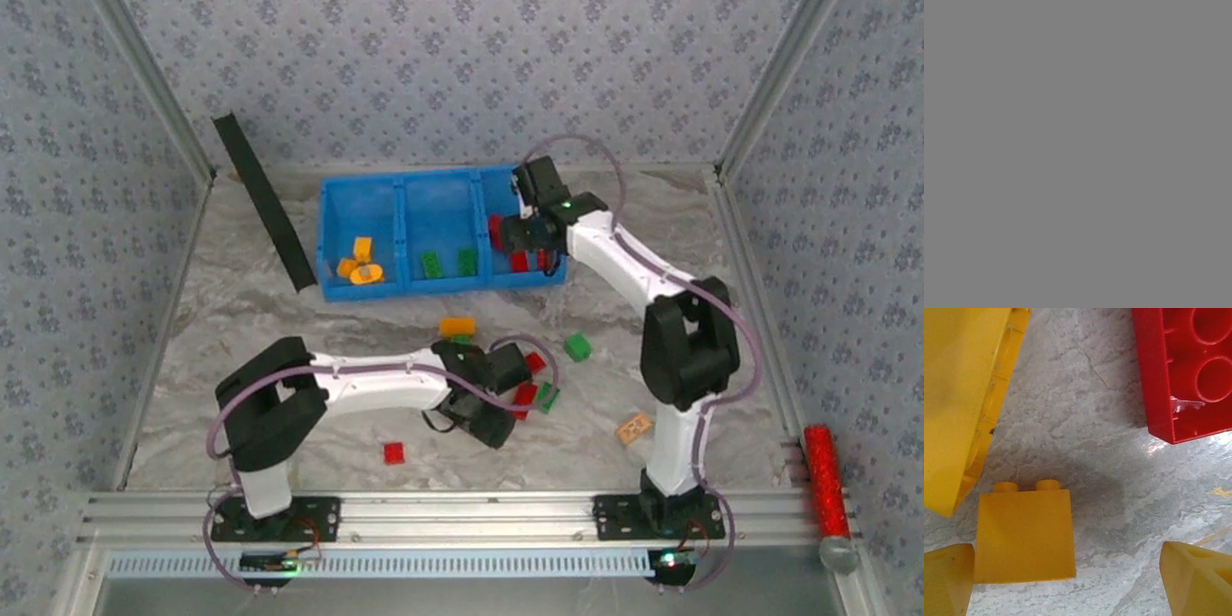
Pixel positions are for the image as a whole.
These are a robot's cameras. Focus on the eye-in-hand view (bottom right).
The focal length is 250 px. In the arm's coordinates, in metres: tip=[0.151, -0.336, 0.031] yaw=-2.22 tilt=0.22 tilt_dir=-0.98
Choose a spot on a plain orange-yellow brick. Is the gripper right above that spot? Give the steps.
Plain orange-yellow brick: pixel (1024, 535)
Where the gripper would land: (1066, 557)
Gap right in the image ≈ -0.014 m
Gap up in the image ≈ 0.013 m
Image right, in the arm's axes = (cos(yaw), sin(yaw)) = (cos(-2.22), sin(-2.22)) = (-0.605, -0.797)
Image up, in the arm's axes = (-sin(yaw), cos(yaw)) = (0.797, -0.605)
Move = gap right × image right + gap up × image up = -0.014 × (-0.605, -0.797) + 0.013 × (0.797, -0.605) = (0.019, 0.003) m
Target = tip + move = (0.151, -0.336) + (0.019, 0.003) = (0.170, -0.333) m
Distance to move = √(0.019² + 0.003²) = 0.019 m
Lined up (within 0.02 m)? 0.019 < 0.02, so yes
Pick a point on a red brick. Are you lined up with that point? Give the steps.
Red brick: pixel (1204, 372)
Where the gripper would land: (1066, 557)
Gap right in the image ≈ 0.042 m
Gap up in the image ≈ 0.064 m
Image right, in the arm's axes = (cos(yaw), sin(yaw)) = (cos(-2.22), sin(-2.22)) = (-0.605, -0.797)
Image up, in the arm's axes = (-sin(yaw), cos(yaw)) = (0.797, -0.605)
Move = gap right × image right + gap up × image up = 0.042 × (-0.605, -0.797) + 0.064 × (0.797, -0.605) = (0.026, -0.072) m
Target = tip + move = (0.151, -0.336) + (0.026, -0.072) = (0.177, -0.408) m
Distance to move = √(0.026² + (-0.072)²) = 0.077 m
Lined up (within 0.02 m)? 0.077 ≥ 0.02, so no
